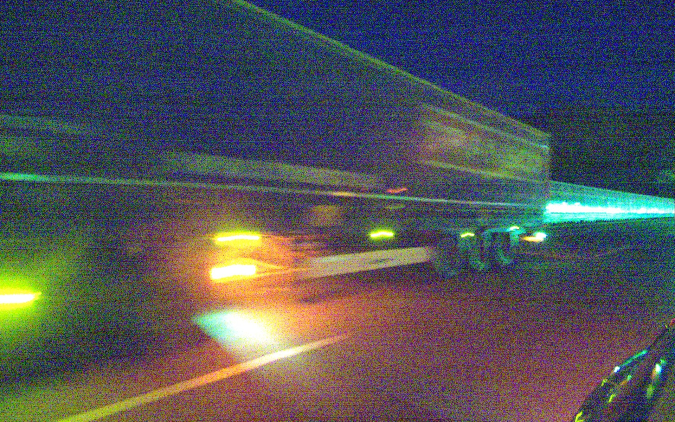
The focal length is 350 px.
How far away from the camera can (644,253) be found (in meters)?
12.3

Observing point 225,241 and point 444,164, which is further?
point 444,164

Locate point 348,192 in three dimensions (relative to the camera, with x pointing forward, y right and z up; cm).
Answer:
(536, 24, 21)

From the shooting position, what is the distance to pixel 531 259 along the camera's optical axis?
10.4 meters

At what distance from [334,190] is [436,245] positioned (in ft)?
9.97

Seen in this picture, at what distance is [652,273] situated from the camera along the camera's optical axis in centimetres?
829

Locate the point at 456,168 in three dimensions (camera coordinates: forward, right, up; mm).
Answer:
(7477, 2636, 780)

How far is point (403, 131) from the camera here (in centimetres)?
632

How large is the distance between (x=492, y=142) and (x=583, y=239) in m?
12.8

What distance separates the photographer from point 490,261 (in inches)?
340

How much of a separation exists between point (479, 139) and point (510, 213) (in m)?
2.31

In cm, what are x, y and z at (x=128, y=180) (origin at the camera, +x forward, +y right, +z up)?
(342, -200, 25)

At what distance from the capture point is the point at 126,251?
147 inches

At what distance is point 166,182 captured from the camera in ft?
12.0

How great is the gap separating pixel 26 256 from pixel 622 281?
994 centimetres

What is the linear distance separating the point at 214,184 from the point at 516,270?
7.55 m

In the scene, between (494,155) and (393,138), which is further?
(494,155)

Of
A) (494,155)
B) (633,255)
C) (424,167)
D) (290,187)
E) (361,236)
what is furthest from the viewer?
(633,255)

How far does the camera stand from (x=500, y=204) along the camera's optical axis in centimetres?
874

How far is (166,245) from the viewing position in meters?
4.16

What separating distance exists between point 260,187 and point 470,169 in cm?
535

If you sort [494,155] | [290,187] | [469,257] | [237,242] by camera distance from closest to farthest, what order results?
[290,187] < [237,242] < [469,257] < [494,155]

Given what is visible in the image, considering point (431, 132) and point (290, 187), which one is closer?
point (290, 187)
